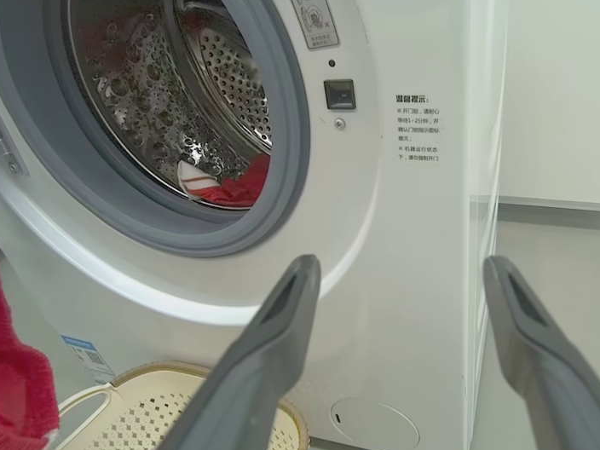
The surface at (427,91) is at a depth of 9.5 inches.
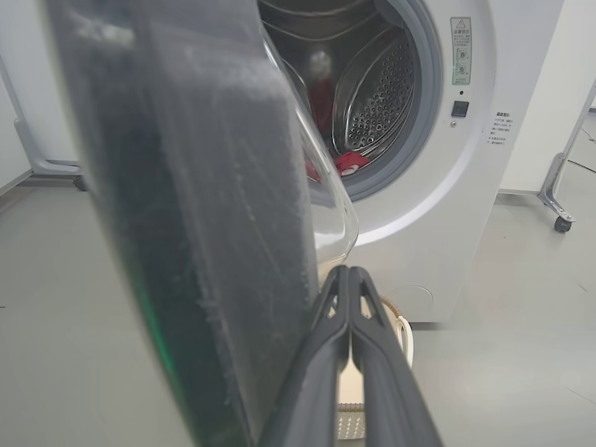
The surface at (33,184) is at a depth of 45.2 inches.
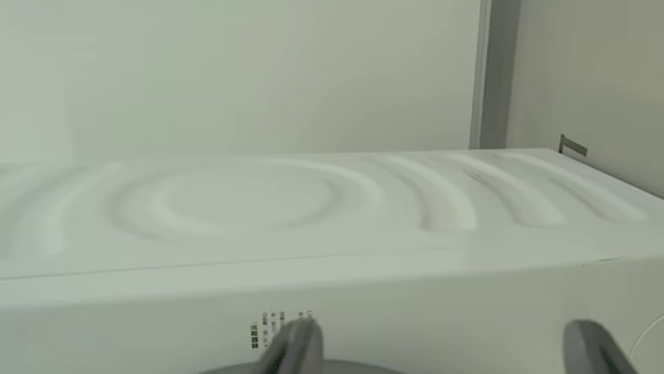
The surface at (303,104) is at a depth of 37.6 inches.
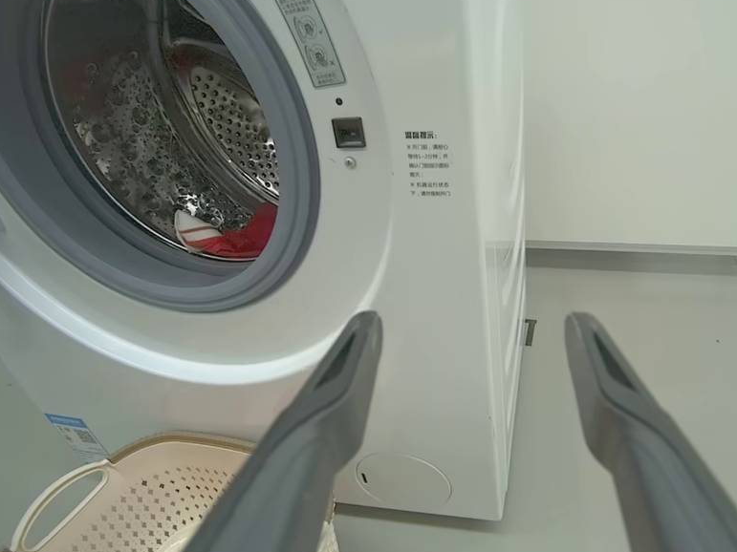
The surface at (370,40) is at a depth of 10.7 inches.
